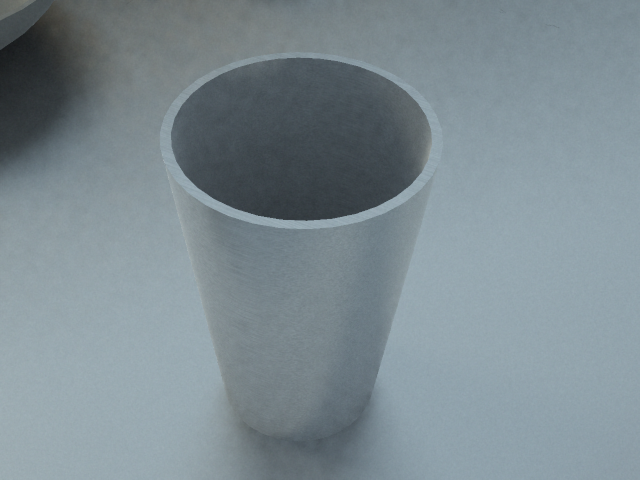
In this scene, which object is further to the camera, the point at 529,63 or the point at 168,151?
the point at 529,63

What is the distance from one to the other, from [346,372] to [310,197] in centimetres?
6.3

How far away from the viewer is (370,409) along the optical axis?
1.049 ft

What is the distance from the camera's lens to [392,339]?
13.49 inches

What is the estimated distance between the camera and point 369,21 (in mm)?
502

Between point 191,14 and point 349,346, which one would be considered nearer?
point 349,346

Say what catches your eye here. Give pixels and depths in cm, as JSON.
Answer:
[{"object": "cup", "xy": [298, 277], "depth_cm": 23.7}]

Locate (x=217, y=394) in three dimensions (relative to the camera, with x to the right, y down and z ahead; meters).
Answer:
(-0.037, 0.055, 0.323)

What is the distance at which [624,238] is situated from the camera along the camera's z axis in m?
0.38

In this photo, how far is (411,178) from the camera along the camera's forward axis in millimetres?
270

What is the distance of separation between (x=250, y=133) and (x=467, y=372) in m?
0.12

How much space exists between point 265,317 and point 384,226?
4.7 centimetres

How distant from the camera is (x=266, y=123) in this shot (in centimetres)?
28.7

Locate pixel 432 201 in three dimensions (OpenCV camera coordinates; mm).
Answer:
(50, -17, 398)

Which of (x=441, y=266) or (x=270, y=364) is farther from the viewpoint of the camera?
(x=441, y=266)

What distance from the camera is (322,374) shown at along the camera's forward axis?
0.28 metres

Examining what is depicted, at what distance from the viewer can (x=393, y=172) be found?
28.1 centimetres

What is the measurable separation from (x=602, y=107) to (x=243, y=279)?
27.4 centimetres
